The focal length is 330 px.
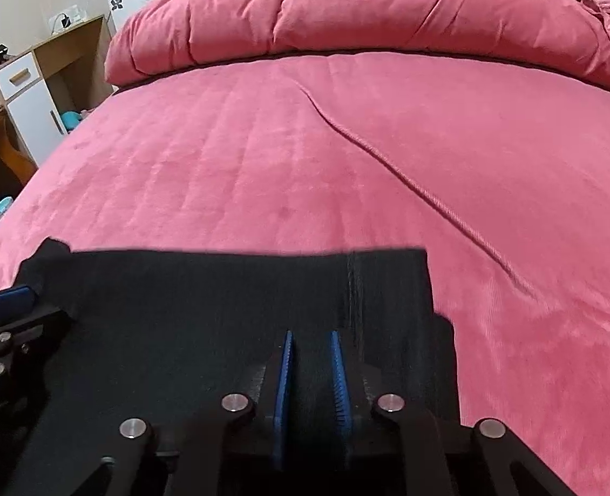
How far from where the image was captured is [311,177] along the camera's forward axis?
0.263 metres

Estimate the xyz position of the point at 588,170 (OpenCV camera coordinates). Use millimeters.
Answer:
(288, -80, 239)

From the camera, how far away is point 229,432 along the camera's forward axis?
6.6 centimetres

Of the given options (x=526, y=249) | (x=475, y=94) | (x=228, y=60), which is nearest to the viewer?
(x=526, y=249)

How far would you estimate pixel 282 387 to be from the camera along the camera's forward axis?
8.3 centimetres

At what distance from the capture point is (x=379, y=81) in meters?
0.402

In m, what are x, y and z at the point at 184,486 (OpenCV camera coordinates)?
(-0.023, 0.045, 0.048)

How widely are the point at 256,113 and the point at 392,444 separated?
37.4cm

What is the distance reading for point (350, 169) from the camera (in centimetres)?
26.3

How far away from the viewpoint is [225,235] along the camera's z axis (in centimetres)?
23.2

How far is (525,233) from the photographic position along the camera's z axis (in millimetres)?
197

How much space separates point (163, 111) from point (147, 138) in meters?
0.088

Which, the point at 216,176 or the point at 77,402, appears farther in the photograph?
the point at 216,176

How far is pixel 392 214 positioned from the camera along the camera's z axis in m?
0.224

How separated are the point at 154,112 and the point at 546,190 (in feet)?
1.676

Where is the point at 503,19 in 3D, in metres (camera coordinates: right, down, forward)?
(0.346, -0.402, 0.401)

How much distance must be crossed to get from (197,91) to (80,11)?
192.4 centimetres

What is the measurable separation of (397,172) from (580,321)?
17.6 cm

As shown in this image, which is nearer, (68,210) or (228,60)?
(68,210)

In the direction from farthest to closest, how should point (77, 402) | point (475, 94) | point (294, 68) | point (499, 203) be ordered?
1. point (294, 68)
2. point (475, 94)
3. point (499, 203)
4. point (77, 402)

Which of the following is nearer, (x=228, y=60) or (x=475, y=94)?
(x=475, y=94)

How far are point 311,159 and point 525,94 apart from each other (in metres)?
0.350

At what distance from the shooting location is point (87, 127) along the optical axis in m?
0.503
